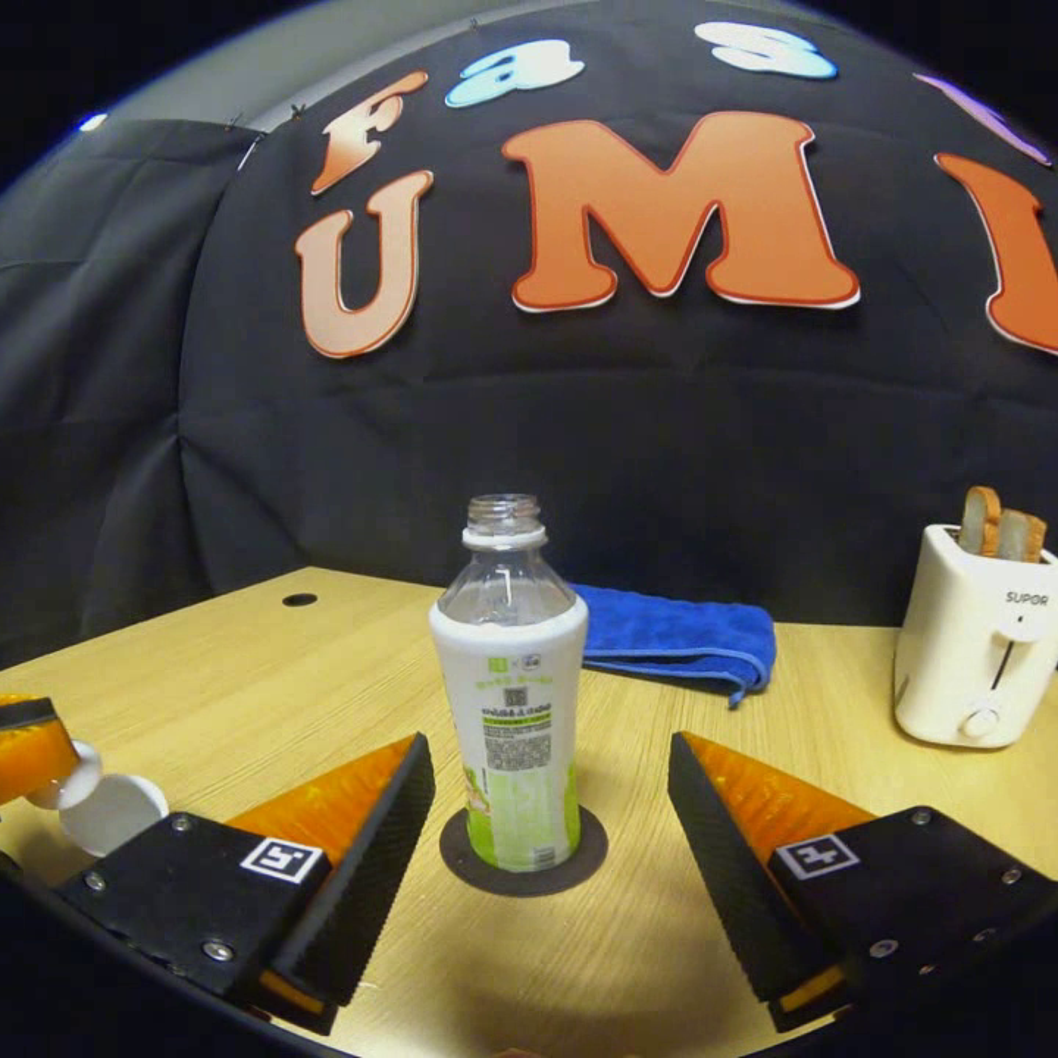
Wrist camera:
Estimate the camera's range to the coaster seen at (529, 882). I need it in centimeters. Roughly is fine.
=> 19
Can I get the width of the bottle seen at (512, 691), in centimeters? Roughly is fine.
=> 5
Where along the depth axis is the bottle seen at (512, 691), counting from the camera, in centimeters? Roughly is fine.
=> 15
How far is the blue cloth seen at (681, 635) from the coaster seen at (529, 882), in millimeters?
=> 275
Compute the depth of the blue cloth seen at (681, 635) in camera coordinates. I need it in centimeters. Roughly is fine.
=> 40
